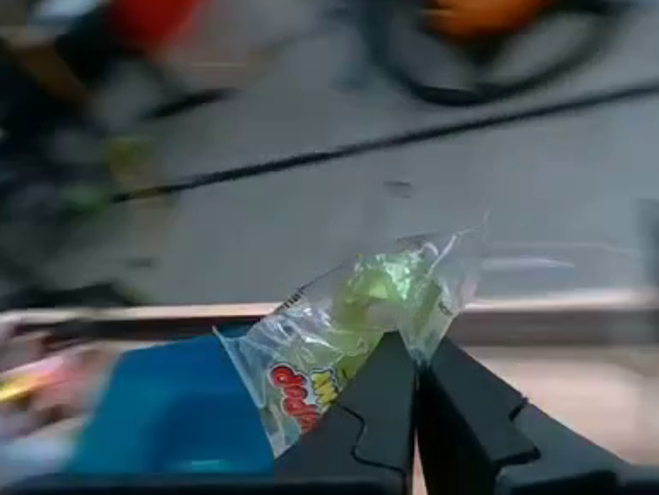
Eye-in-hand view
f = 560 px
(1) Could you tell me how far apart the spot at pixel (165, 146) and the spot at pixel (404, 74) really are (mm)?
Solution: about 1596 mm
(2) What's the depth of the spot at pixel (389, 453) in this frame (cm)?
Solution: about 6.1 cm
